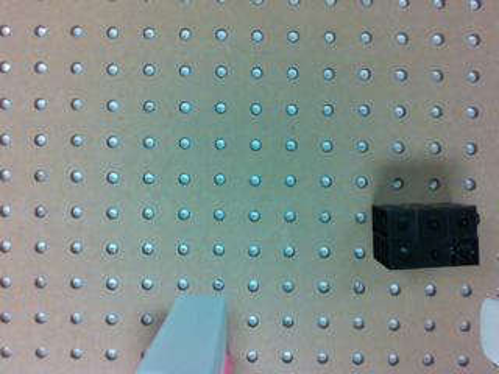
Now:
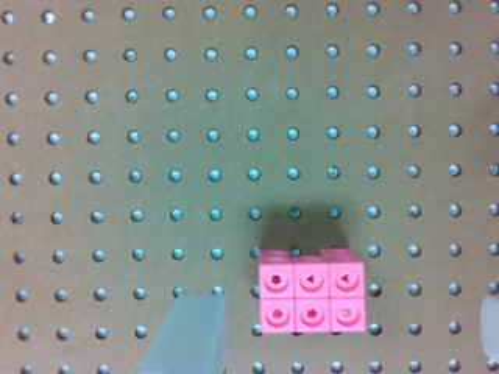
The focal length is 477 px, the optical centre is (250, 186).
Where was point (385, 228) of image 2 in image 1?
[262, 336]
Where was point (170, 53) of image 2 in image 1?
[77, 175]
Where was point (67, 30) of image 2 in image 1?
out of view
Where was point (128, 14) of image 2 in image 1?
[41, 140]
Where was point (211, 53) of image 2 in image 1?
[113, 176]
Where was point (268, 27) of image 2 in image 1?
[164, 156]
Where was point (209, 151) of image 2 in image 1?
[108, 263]
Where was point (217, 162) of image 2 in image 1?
[114, 272]
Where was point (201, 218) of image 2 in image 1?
[98, 322]
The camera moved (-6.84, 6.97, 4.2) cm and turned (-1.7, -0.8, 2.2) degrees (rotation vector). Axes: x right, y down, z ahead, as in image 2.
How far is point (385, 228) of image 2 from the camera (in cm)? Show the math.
Match in image 1: (262, 336)
Lens distortion: small
With the camera's turn undone = (262, 336) rotated by (1.7, 0.8, -2.2) degrees = (274, 320)
Shift in x = 274 - 385 = -111 px
Pixels from centre = 274 - 250 = 24 px
Depth = (focal length × move right - pixels from centre × move ahead) / shift = (477 × (-6.84) - 24 × 4.2) / (-111) = (-3262.68 - 100.8) / (-111) = -3363.48 / (-111) = 30.3 cm
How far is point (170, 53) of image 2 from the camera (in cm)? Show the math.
Match in image 1: (77, 175)
Lens distortion: small
With the camera's turn undone = (77, 175) rotated by (1.7, 0.8, -2.2) degrees = (84, 167)
Shift in y = 167 - 53 = 114 px
Pixels from centre = 167 - 186 = -19 px
Depth = (focal length × move down - pixels from centre × move ahead) / shift = (477 × 6.97 - (-19) × 4.2) / 114 = (3324.69 - (-79.8)) / 114 = 3404.49 / 114 = 29.9 cm
